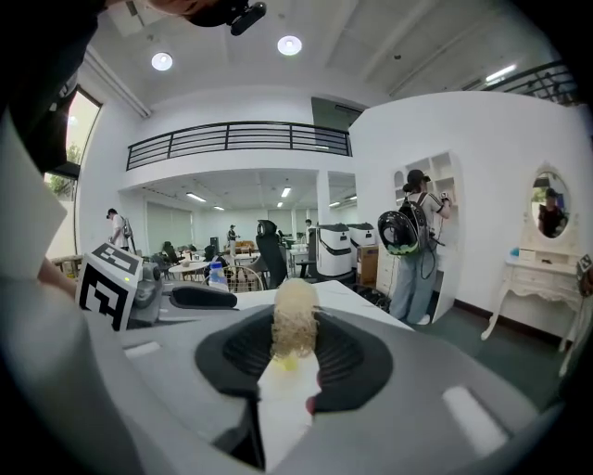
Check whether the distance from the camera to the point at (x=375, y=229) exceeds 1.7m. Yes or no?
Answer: Yes.
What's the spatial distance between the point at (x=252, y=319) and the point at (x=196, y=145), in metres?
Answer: 4.00m.
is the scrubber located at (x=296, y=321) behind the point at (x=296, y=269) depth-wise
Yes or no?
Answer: No.
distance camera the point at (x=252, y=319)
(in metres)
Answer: 0.07m.
